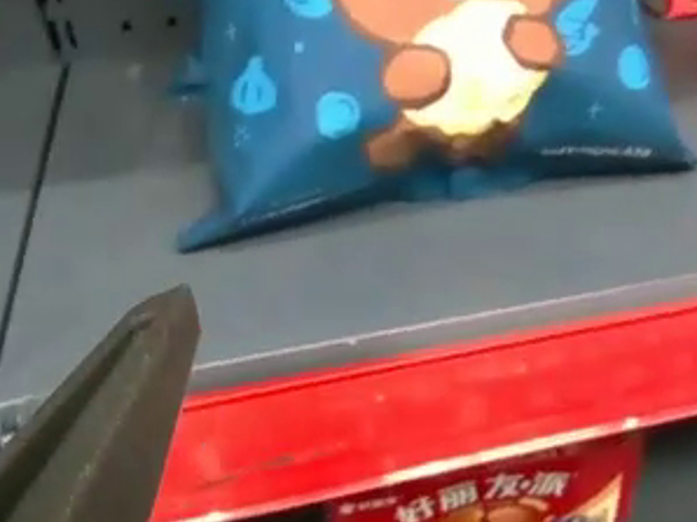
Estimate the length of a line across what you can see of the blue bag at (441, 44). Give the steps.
Actual size ~ 16.2 cm
Edge pixels: (207, 83), (638, 12)
Apparent size = sqrt((638 - 207)**2 + (83 - 12)**2) = 437 px
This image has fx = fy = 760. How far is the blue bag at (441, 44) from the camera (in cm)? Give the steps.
Depth = focal length * actual size / apparent size = 760 * 16.2 / 437 = 28.2 cm
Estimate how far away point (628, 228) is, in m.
0.291
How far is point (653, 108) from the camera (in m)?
0.292
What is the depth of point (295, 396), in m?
0.236
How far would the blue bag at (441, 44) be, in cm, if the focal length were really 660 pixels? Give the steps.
Depth = focal length * actual size / apparent size = 660 * 16.2 / 437 = 24.5 cm
